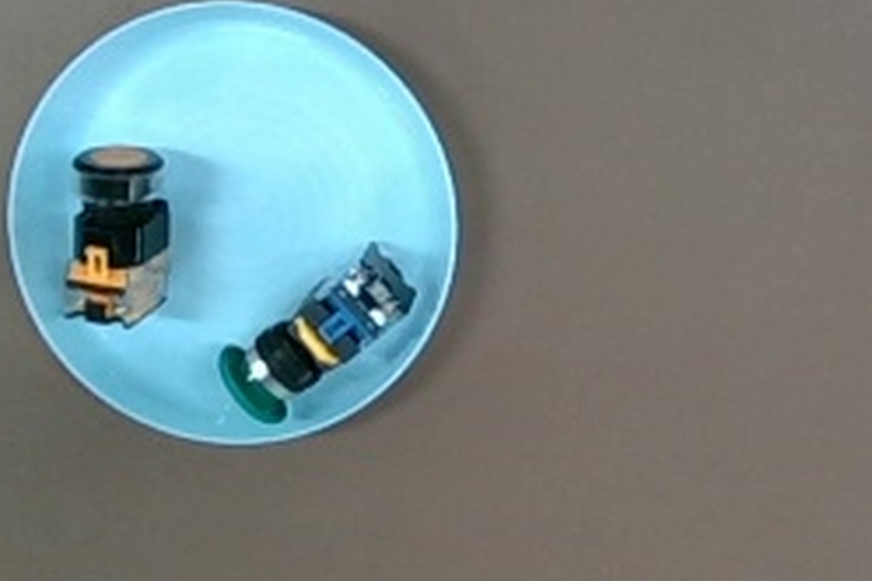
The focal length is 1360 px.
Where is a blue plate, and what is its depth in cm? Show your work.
Pixel: (292, 138)
Opposite edges: (8, 222), (457, 222)
Span in the image = 457 - 8 = 449 px
Physical span: about 18.6 cm
Depth = focal length * physical span / span in the image = 1360 * 18.6 / 449 = 56.3 cm
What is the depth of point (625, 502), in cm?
58.5
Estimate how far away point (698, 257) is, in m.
0.573
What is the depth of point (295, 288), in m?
0.573
